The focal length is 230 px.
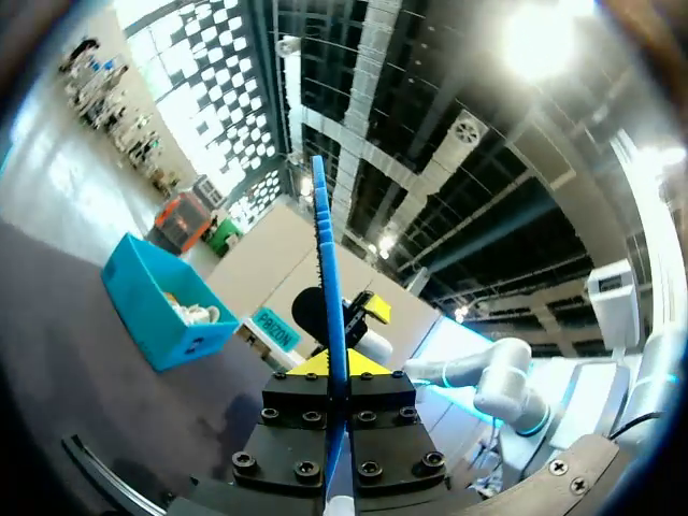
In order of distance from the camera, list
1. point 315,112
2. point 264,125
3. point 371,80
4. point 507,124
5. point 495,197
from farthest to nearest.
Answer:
point 264,125 > point 315,112 > point 495,197 > point 371,80 > point 507,124

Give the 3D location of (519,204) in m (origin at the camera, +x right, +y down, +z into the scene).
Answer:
(3.865, -1.276, 3.714)

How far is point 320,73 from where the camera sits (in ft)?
14.03

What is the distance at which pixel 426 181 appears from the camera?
4.77 m

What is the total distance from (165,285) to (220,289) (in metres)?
2.05

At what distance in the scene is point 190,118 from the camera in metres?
4.48

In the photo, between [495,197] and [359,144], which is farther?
[359,144]

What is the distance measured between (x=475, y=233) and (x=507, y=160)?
7.358ft

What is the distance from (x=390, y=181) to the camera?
19.539 ft

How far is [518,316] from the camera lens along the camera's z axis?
565.1 centimetres

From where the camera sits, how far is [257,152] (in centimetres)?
723.5

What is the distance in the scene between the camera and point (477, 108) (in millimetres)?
2955

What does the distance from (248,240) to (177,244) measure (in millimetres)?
1491

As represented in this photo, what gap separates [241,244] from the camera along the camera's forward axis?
8.753ft

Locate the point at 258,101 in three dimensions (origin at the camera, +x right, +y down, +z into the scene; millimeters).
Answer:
(-2800, -5423, 5822)

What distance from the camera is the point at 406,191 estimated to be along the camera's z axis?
5910mm

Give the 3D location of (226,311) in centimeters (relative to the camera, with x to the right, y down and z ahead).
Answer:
(-39.3, 16.2, 68.9)

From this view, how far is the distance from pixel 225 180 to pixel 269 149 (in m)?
2.09

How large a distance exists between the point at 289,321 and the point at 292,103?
245.57 inches

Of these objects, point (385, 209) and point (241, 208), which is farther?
point (241, 208)

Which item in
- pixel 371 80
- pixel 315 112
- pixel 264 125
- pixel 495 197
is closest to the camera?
pixel 371 80

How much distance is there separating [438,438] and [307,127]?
803.4 centimetres
